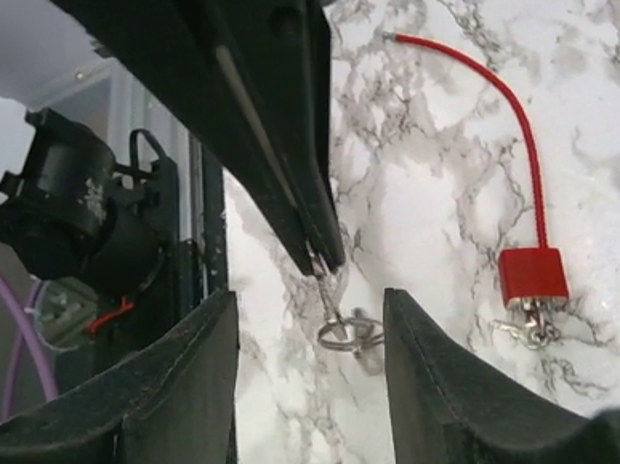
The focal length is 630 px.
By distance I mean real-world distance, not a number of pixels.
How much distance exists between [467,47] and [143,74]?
0.377 m

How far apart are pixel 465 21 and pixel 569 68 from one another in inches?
3.86

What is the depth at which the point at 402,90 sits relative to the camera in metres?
0.473

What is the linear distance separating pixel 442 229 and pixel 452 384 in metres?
0.323

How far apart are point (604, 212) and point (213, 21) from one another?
0.981 feet

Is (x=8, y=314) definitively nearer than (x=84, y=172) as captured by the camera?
No

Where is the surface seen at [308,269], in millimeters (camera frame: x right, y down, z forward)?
(0, 11, 185)

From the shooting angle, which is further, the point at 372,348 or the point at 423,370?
the point at 372,348

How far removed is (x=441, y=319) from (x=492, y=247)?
0.055 metres

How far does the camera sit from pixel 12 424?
76 mm

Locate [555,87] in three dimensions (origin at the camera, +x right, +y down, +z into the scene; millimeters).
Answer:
(166, -98, 415)

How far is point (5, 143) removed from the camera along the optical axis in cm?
36.6

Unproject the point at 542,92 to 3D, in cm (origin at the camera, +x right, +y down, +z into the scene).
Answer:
(15.8, -9.5, 41.8)

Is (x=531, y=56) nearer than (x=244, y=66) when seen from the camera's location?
No

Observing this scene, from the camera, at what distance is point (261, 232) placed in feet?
1.535

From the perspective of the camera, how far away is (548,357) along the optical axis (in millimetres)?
337

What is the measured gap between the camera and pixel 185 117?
5.87 inches

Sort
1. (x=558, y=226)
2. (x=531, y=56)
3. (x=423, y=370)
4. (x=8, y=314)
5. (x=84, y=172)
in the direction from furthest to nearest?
(x=8, y=314)
(x=531, y=56)
(x=84, y=172)
(x=558, y=226)
(x=423, y=370)

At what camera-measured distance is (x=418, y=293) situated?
0.389 metres

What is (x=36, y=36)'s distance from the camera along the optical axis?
2.148 ft

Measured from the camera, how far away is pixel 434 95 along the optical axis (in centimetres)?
45.8

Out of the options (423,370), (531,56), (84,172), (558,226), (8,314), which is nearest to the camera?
(423,370)
